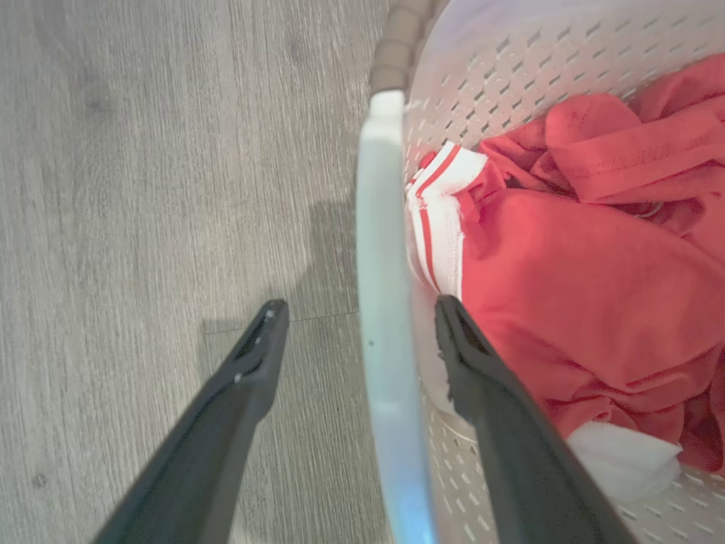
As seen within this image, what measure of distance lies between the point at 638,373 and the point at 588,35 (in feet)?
0.510

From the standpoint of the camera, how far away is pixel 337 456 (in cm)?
24.0

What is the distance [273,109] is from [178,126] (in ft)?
0.209

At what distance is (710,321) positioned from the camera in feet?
0.541

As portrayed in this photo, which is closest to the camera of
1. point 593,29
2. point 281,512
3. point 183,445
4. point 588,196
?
point 183,445

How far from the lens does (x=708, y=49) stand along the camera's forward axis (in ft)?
0.505

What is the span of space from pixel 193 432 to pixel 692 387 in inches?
8.96

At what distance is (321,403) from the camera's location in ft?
0.791

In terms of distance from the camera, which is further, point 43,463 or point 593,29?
point 43,463

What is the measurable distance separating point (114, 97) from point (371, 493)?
312 millimetres

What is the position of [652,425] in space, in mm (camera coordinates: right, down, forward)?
(146, 77, 181)

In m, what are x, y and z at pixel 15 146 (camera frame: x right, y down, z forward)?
(-0.235, -0.085, 0.245)

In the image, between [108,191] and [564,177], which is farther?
[108,191]

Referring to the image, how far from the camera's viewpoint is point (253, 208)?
0.242 m

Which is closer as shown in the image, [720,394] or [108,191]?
[720,394]

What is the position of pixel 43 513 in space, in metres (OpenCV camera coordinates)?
(-0.209, 0.159, 0.240)

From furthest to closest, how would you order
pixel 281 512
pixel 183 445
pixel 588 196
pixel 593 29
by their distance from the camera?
pixel 281 512
pixel 588 196
pixel 593 29
pixel 183 445

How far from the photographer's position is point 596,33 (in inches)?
5.64

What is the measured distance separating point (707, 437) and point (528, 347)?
11.0cm

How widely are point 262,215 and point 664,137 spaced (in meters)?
0.221

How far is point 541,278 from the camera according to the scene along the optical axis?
0.174 m

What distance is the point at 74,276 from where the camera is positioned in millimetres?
243

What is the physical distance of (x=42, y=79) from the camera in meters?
0.246
